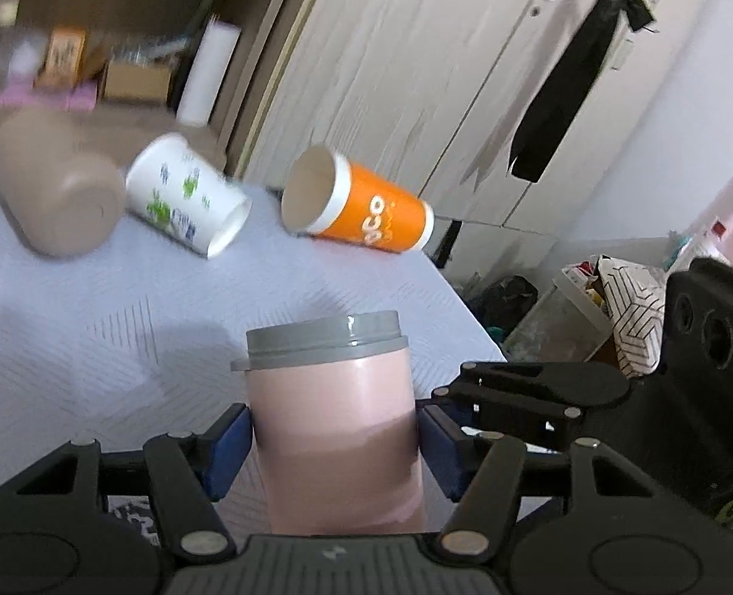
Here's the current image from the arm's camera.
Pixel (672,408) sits fourteen centimetres from the camera.
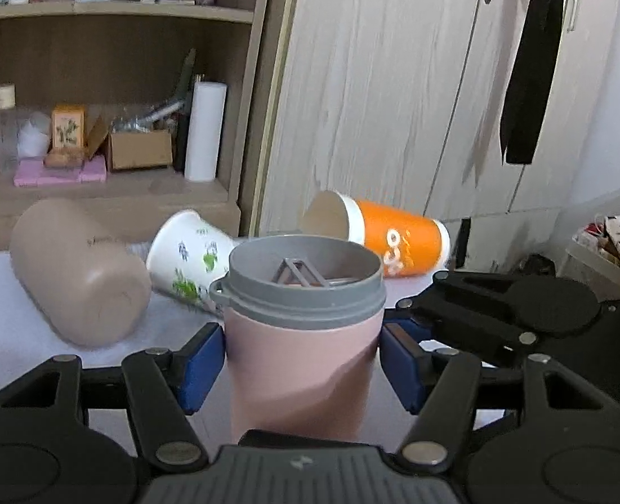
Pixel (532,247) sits one hundred thirty-two centimetres from the camera.
